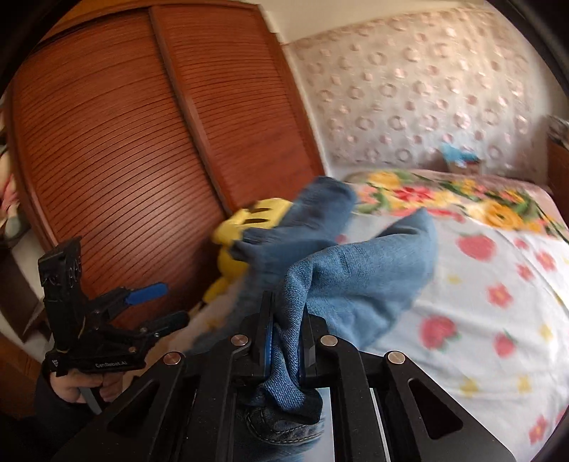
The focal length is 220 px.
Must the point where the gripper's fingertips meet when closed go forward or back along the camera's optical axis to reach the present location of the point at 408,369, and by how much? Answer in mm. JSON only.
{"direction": "back", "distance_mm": 64}

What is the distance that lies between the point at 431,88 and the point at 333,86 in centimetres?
96.3

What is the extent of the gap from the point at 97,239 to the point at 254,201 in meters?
0.71

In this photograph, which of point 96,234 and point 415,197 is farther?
point 415,197

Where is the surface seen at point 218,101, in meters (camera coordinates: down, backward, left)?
(-0.644, -0.823, 0.274)

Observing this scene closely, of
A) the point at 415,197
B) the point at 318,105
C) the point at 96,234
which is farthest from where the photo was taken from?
the point at 318,105

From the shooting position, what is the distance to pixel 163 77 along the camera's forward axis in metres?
0.63

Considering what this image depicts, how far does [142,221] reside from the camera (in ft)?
2.28

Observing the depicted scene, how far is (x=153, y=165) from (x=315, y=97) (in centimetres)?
194.9

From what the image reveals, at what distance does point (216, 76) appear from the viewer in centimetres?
78.3

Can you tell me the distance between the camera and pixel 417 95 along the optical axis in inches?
53.03

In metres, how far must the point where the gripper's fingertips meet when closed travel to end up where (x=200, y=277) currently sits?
0.85

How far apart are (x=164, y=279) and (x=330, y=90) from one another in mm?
2182

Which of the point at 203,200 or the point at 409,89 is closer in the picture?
the point at 203,200

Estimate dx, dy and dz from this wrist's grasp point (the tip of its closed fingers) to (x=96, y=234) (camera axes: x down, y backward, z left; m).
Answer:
(-0.073, -0.439, 0.620)

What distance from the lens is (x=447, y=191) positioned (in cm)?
103.5

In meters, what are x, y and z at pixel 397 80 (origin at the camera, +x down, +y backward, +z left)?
(-1.452, -1.362, -1.032)

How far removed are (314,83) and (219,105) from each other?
1568mm

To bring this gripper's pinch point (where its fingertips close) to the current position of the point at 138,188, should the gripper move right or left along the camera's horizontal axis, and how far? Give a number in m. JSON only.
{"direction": "left", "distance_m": 0.510}

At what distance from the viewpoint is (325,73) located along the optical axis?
67.09 inches

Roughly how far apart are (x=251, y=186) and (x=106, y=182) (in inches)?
25.49

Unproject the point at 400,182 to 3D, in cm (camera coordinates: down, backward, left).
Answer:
(-40.9, -127.7, -78.8)

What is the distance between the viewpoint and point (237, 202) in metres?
0.98

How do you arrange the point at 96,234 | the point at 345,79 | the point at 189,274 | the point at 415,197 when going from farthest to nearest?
the point at 345,79 > the point at 415,197 > the point at 189,274 > the point at 96,234

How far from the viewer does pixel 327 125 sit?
2.09 m

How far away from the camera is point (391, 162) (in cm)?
190.1

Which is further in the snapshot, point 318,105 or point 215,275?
point 318,105
